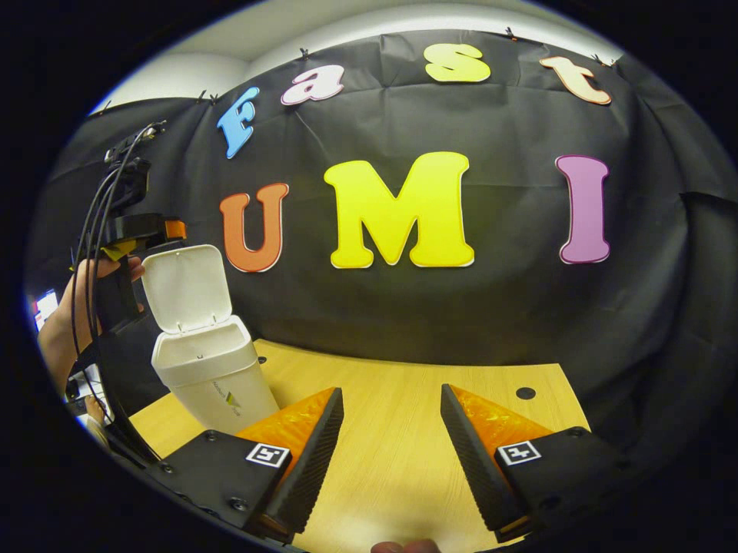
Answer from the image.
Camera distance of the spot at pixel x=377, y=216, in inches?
22.3
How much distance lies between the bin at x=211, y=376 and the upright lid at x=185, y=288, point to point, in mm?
250
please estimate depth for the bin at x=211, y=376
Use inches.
12.2
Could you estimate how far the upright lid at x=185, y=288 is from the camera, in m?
0.436
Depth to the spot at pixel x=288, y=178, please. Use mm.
632
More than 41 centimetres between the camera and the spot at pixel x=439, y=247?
Yes
